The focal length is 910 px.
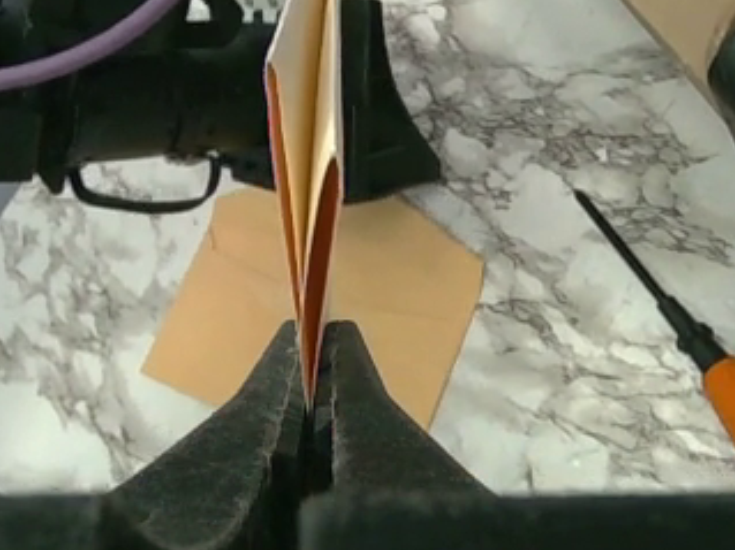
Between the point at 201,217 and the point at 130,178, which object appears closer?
the point at 201,217

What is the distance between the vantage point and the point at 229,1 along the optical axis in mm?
415

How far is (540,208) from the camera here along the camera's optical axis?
48.1 cm

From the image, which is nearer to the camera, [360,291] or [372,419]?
[372,419]

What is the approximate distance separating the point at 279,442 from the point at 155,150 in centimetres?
34.1

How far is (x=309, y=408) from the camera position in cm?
10.7

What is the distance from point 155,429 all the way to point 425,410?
0.197 m

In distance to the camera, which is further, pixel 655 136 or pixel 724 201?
pixel 655 136

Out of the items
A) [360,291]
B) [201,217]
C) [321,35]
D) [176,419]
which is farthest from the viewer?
[201,217]

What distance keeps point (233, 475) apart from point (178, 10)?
0.314 meters

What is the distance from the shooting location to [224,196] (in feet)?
2.030

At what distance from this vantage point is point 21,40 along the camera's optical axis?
14.01 inches

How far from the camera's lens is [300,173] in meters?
0.128

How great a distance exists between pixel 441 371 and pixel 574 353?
7.3 centimetres

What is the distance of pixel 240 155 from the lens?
0.472m

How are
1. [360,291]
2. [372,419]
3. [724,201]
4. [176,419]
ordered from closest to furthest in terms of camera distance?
[372,419] < [724,201] < [360,291] < [176,419]

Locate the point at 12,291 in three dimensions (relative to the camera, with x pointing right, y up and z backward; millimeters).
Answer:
(-284, -12, -722)

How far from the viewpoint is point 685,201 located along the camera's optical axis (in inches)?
17.22

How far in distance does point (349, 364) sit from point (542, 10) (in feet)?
1.474

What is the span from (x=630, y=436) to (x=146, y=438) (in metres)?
0.311

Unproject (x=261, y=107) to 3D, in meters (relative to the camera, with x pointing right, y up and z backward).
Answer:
(-0.051, 0.082, -0.434)

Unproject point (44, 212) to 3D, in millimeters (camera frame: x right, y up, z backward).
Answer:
(-264, 51, -733)

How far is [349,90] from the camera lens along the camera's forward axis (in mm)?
430
